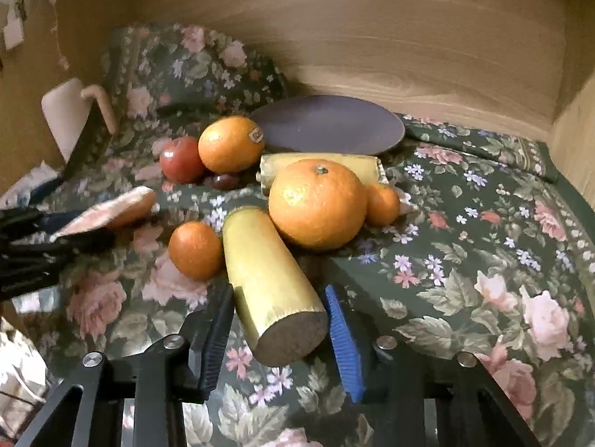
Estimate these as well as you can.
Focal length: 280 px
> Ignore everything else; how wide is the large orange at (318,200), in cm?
It measures about 6.2 centimeters.
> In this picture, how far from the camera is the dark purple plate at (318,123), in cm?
Roughly 34.2 centimeters.
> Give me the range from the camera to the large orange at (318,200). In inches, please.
6.3 inches or so.
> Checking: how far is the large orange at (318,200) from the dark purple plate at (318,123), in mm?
Just about 218 millimeters.
